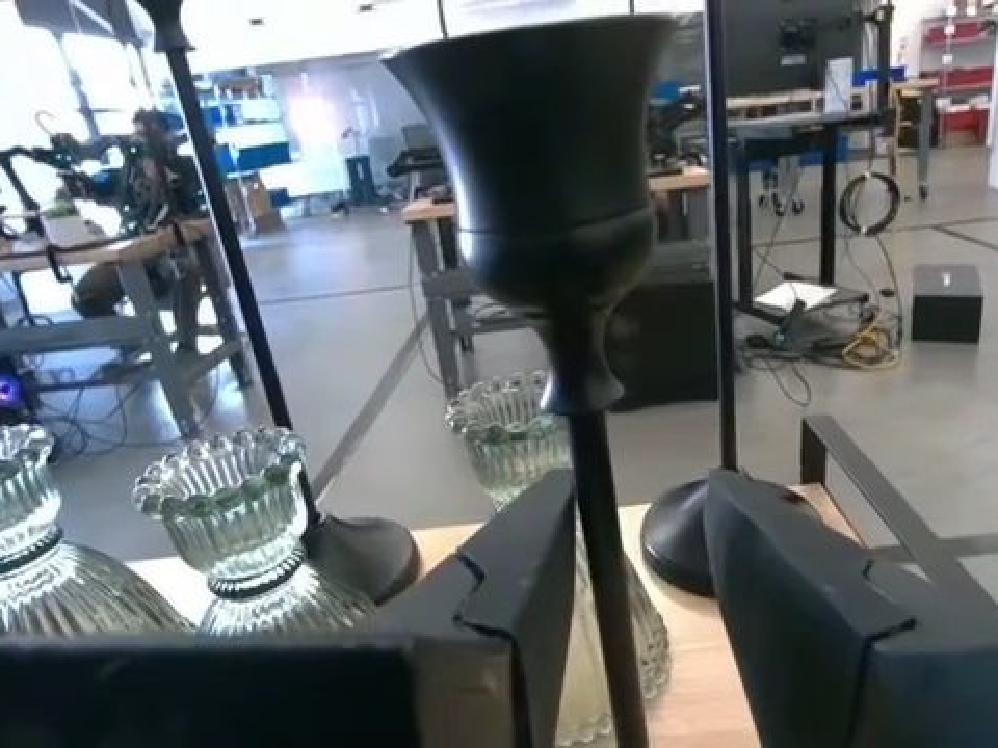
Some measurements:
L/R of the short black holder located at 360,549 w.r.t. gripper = left
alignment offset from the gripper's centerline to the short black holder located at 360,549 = left: 9.5 cm and down: 9.2 cm
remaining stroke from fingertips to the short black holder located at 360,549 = 12.1 cm
